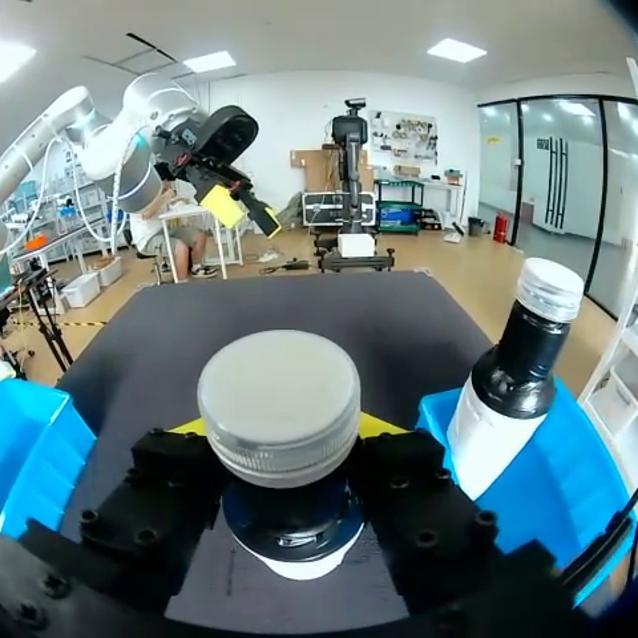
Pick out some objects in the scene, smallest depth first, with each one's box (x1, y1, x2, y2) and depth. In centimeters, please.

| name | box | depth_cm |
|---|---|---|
| workbench | [58, 272, 490, 634] | 39.3 |
| white storage bin | [62, 272, 100, 308] | 214.6 |
| white storage bin | [97, 257, 124, 287] | 268.0 |
| white table | [158, 203, 243, 283] | 285.5 |
| red fire extinguisher | [492, 214, 509, 243] | 316.1 |
| pegboard | [370, 109, 439, 165] | 343.2 |
| cardboard box | [291, 149, 375, 193] | 344.3 |
| cardboard box | [393, 165, 421, 178] | 363.2 |
| white table | [419, 179, 464, 230] | 371.2 |

